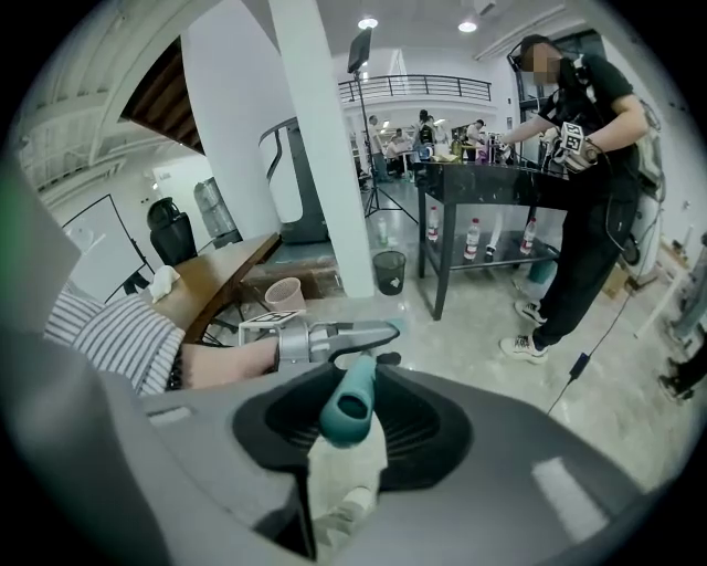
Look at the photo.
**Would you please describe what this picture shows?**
A wide-angle view of a bright indoor workspace shows a teal object at the gripper in the foreground, a person in dark clothes standing by a black table, and more people working in the background.

**Can you tell how far point (390, 295) is from the camera (millimeters)?**
Approx. 1258 mm.

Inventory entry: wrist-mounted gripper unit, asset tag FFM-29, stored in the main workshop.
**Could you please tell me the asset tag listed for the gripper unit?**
FFM-29

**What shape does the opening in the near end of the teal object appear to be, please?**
Oval

**If I'm looking through this camera, how far away is the bin at (387, 270) (millimeters)?**
Approx. 1127 mm.

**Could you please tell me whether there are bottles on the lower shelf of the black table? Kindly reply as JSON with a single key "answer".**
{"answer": "yes"}

